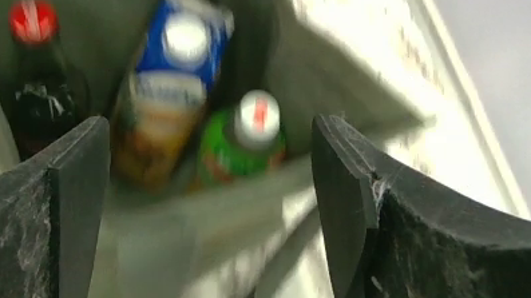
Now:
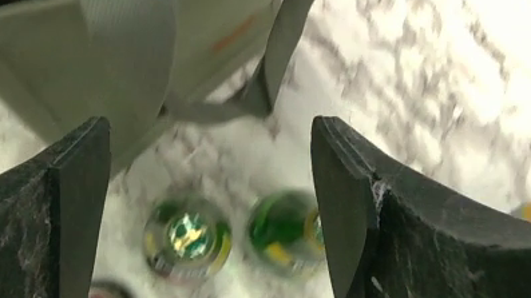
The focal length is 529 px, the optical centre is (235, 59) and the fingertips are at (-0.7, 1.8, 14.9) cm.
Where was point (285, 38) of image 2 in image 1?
[277, 272]
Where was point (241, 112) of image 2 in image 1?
out of view
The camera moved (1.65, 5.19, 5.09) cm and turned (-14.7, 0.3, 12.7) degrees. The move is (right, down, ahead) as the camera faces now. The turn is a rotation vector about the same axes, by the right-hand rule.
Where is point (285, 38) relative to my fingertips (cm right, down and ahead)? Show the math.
Match in image 1: (277, 272)
Lens distortion: small
Corrected for the turn = (277, 272) rotated by (14.7, -0.3, -12.7) degrees = (300, 114)
Disparity in y = 114 - 38 = 76 px
Pixels from centre = 114 - 59 = 55 px
Depth = (focal length · move down - pixels from centre · move ahead) / disparity = (529 · 5.19 - 55 · 5.09) / 76 = (2745.51 - 279.95) / 76 = 2465.56 / 76 = 32.4 cm
Right of the camera = (x - centre x) · depth / focal length = (285 - 235) · 32.4 / 529 = 3.1 cm
Down from the camera = (y - centre y) · depth / focal length = (38 - 59) · 32.4 / 529 = -1.3 cm
From the fingertips = (right, down, depth) - fingertips = (3.1, -1.3, 32.4) - (-0.7, 1.8, 14.9) = (3.8, -3.1, 17.5) cm
Between the fingers? no
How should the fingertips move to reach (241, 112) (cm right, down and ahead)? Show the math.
Match in image 1: out of view, so can't triangulate
Estimated depth ≈ 33.9 cm
Right of the camera = (x - centre x) · depth / focal length = (241 - 235) · 33.9 / 529 = 0.4 cm
Down from the camera = (y - centre y) · depth / focal length = (112 - 59) · 33.9 / 529 = 3.4 cm
From the fingertips = (right, down, depth) - fingertips = (0.4, 3.4, 33.9) - (-0.7, 1.8, 14.9) = (1.1, 1.6, 19.0) cm
Between the fingers? no
